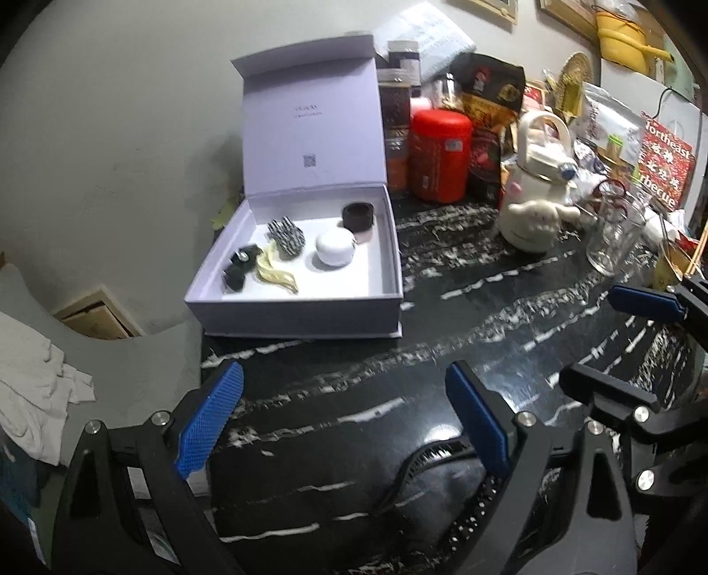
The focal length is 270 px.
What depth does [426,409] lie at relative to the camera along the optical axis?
0.21m

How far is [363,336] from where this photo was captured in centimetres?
26.9

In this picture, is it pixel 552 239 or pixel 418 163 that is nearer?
pixel 552 239

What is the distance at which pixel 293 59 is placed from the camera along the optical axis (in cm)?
31.8

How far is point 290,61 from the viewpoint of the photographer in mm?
322

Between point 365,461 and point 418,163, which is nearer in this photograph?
point 365,461

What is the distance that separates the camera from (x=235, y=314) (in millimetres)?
259

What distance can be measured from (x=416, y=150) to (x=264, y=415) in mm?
428

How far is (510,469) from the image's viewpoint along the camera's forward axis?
1.89 inches

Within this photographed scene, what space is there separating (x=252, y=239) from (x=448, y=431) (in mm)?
375

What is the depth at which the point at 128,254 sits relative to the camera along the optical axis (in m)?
0.53

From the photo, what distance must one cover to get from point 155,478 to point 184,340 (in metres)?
0.73

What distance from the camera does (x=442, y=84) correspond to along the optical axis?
370 mm

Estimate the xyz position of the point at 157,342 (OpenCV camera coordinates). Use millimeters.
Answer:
(-548, 172, 644)

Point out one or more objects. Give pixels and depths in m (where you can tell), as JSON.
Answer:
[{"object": "open lavender box", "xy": [291, 309], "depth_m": 0.248}, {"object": "dark ring", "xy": [358, 215]}, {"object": "white round case", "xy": [334, 247], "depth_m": 0.322}, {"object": "checkered scrunchie", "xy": [287, 234], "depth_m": 0.379}, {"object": "red canister", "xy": [437, 155], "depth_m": 0.372}, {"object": "black clip", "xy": [240, 266], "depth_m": 0.319}]

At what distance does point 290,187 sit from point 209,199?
0.26 metres

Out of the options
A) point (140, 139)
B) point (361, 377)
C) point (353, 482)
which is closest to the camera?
point (353, 482)

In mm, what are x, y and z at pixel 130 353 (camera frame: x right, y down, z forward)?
(-647, 210, 612)
